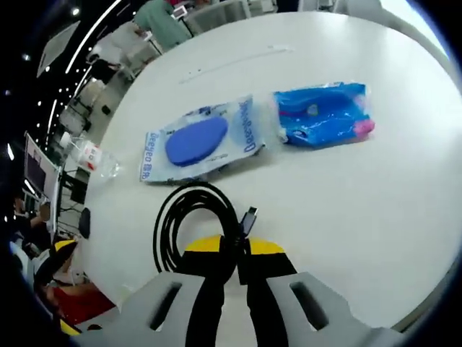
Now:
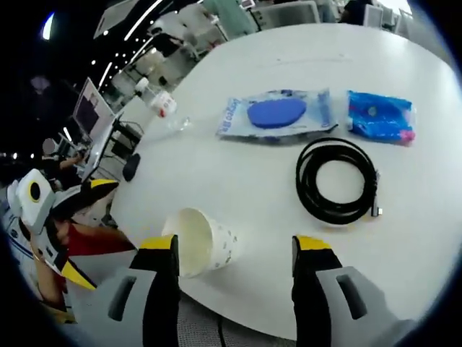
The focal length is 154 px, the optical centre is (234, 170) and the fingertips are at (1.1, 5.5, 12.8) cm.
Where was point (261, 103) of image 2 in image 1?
[179, 132]
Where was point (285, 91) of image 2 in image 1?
[203, 109]
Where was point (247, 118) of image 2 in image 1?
[165, 156]
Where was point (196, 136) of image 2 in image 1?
[126, 185]
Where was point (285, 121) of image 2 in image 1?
[204, 151]
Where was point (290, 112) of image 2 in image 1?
[209, 137]
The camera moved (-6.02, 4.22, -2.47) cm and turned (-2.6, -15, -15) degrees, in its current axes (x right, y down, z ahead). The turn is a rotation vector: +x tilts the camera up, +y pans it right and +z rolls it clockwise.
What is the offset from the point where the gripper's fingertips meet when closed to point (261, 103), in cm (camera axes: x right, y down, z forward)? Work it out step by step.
In image 1: (179, 132)
Lens distortion: too large to triangulate
Estimated depth ≈ 26.8 cm
Right of the camera ≈ 5.2 cm
Down from the camera ≈ -12.7 cm
Offset = (right, down, depth) - fingertips = (5.2, -12.7, 26.8) - (1.1, 5.5, 12.8) = (4.1, -18.2, 14.0) cm
Between the fingers? no
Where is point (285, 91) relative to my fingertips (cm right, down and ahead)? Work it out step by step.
In image 1: (203, 109)
Lens distortion: too large to triangulate
Estimated depth ≈ 26.3 cm
Right of the camera ≈ 10.1 cm
Down from the camera ≈ -15.7 cm
Offset = (right, down, depth) - fingertips = (10.1, -15.7, 26.3) - (1.1, 5.5, 12.8) = (9.0, -21.2, 13.5) cm
Between the fingers? no
